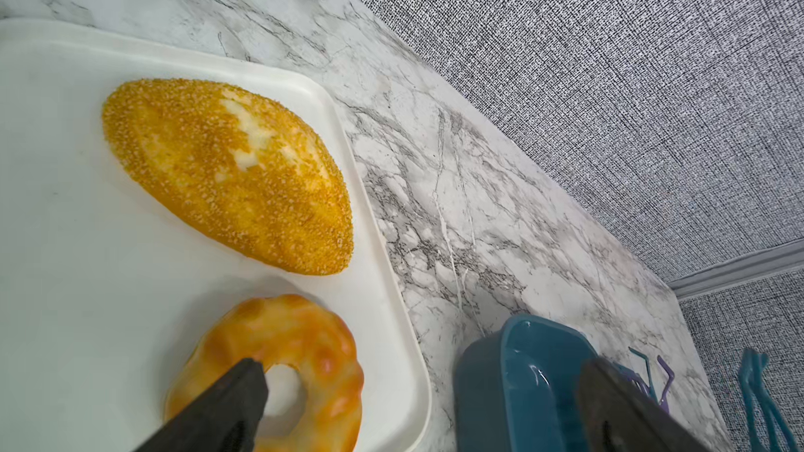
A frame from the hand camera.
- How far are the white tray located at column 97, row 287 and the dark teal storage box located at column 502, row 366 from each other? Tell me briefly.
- Just about 9.7 inches.
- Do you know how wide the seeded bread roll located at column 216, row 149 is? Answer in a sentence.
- It's about 3.4 inches across.
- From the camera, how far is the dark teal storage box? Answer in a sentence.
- The depth is 9.3 inches.
